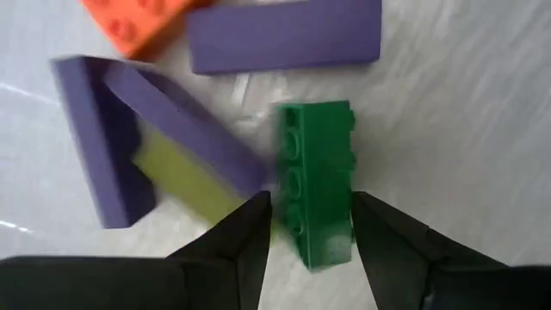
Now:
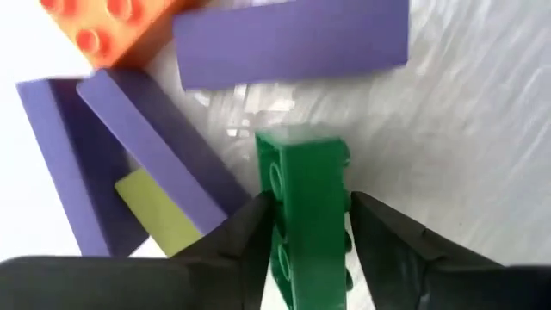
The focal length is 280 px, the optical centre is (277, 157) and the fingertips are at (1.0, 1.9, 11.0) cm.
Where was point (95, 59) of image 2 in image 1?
[121, 43]
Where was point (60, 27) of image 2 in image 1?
[93, 16]
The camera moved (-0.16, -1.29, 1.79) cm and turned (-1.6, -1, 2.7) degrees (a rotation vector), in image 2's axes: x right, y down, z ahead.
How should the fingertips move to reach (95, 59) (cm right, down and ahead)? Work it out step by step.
In image 1: (121, 43)
Lens distortion: small
Without the rotation = (121, 43) rotated by (1.6, 1, -2.7) degrees = (120, 42)
Parallax in x = 120 − 95 = 25 px
Pixels from centre = 120 − 277 = -157 px
Depth = (focal length × move right − pixels from centre × move ahead) ÷ parallax = (280 × (-0.16) − (-157) × 1.79) ÷ 25 = (-44.8 − (-281.03)) ÷ 25 = 236.23 ÷ 25 = 9.4 cm
Right of the camera ≈ -6.3 cm
Down from the camera ≈ -3.3 cm
From the fingertips = (right, down, depth) − fingertips = (-6.3, -3.3, 9.4) − (1.0, 1.9, 11.0) = (-7.3, -5.2, -1.6) cm
If I closed now, would that point be between the fingertips? no
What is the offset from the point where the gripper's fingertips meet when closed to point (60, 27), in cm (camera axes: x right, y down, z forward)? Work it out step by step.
In image 1: (93, 16)
Lens distortion: small
Without the rotation = (93, 16) rotated by (1.6, 1, -2.7) degrees = (91, 17)
Parallax in x = 91 − 60 = 31 px
Pixels from centre = 91 − 277 = -186 px
Depth = (focal length × move right − pixels from centre × move ahead) ÷ parallax = (280 × (-0.16) − (-186) × 1.79) ÷ 31 = (-44.8 − (-332.94)) ÷ 31 = 288.14 ÷ 31 = 9.3 cm
Right of the camera = (x − centre x) × depth ÷ focal length = (60 − 277) × 9.3 ÷ 280 = -7.2 cm
Down from the camera = (y − centre y) × depth ÷ focal length = (27 − 157) × 9.3 ÷ 280 = -4.3 cm
From the fingertips = (right, down, depth) − fingertips = (-7.2, -4.3, 9.3) − (1.0, 1.9, 11.0) = (-8.2, -6.2, -1.7) cm
If I closed now, would that point be between the fingertips? no
